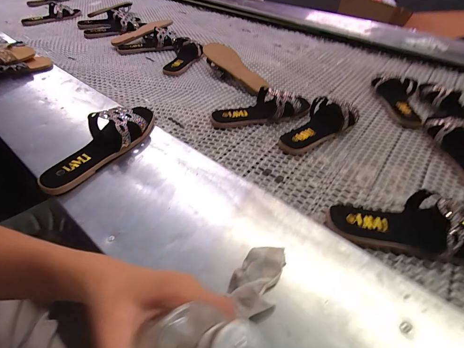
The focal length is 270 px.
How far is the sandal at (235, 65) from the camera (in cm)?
78.9
